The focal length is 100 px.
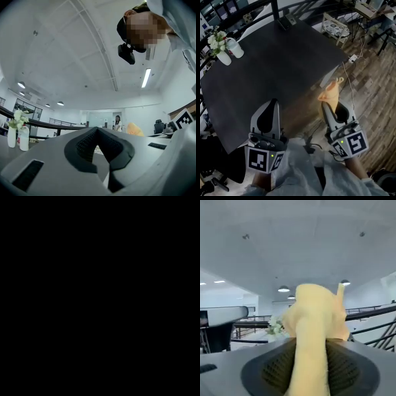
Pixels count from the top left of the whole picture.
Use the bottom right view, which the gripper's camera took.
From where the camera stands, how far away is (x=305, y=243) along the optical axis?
334.1cm

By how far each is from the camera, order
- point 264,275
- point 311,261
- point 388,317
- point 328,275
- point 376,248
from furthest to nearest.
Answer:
1. point 328,275
2. point 264,275
3. point 311,261
4. point 376,248
5. point 388,317

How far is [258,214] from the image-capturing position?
207.5 centimetres

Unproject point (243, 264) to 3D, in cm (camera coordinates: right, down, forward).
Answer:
(-209.6, -123.1, 351.6)

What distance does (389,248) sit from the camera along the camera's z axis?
2360 mm

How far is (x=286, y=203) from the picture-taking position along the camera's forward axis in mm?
1817

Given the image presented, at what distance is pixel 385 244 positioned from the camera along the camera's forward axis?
246.8 centimetres

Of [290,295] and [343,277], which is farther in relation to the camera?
[290,295]

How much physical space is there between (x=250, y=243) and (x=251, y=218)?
46.85 inches

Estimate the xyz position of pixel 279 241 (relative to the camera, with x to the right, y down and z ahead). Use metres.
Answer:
(-0.696, -1.983, 3.248)

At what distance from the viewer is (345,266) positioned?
487.9cm

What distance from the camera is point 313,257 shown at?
4227mm

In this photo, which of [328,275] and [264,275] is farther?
[328,275]

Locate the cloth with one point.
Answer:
(313, 312)

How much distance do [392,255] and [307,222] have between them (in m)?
3.097

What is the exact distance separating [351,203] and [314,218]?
1.068 meters

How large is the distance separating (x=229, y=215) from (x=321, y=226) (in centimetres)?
266.3

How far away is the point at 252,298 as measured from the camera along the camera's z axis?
5.942m
